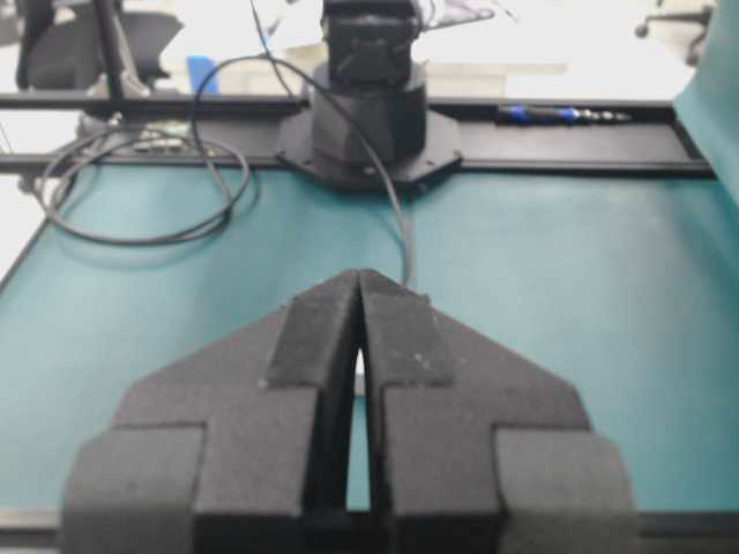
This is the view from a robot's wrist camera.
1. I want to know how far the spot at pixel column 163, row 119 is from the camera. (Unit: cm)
Roughly 92.3 cm.
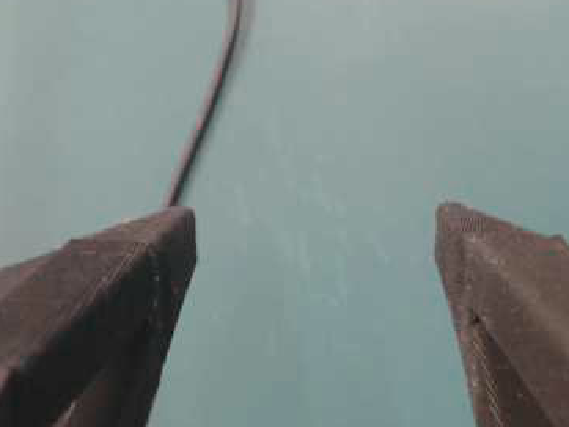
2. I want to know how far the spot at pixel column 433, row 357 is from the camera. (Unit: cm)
Roughly 28.1 cm.
